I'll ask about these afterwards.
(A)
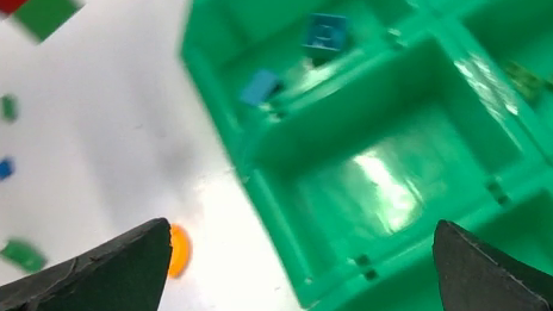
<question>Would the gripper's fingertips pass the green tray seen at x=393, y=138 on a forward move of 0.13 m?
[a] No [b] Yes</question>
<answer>a</answer>
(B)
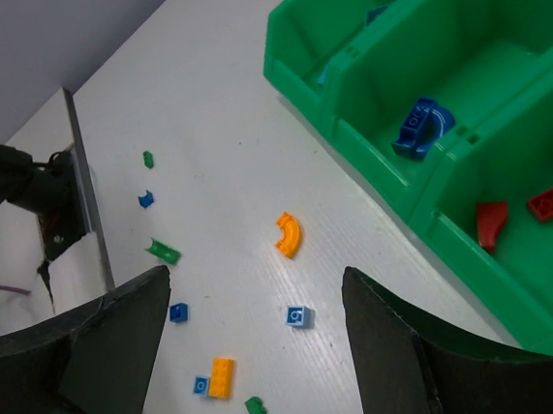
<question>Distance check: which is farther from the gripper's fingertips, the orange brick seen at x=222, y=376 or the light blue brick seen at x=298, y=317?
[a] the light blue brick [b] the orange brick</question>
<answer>b</answer>
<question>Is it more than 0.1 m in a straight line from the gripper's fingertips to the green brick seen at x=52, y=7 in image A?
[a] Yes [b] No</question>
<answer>a</answer>
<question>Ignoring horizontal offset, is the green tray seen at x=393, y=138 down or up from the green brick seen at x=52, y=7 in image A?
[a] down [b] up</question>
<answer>a</answer>
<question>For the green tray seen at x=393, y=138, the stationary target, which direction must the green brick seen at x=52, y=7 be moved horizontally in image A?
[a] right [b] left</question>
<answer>a</answer>
